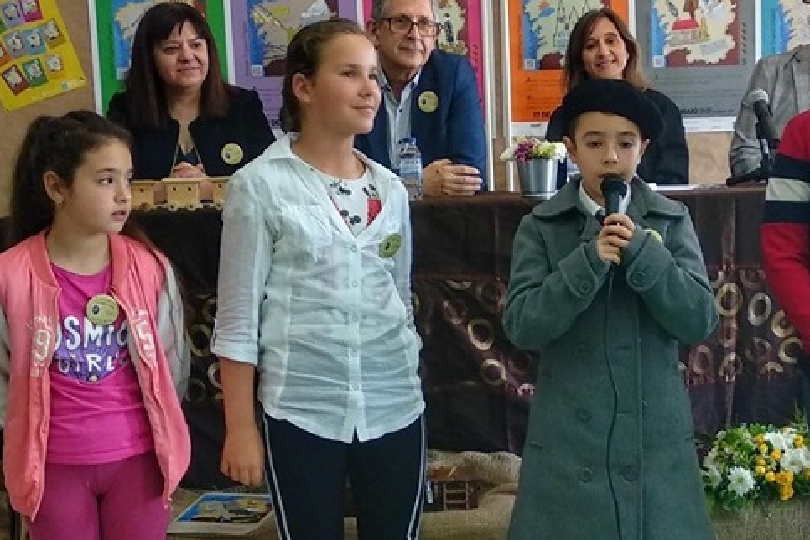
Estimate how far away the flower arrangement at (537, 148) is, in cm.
254.1
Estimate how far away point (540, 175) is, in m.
2.559
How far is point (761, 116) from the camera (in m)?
2.782
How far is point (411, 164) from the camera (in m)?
2.693
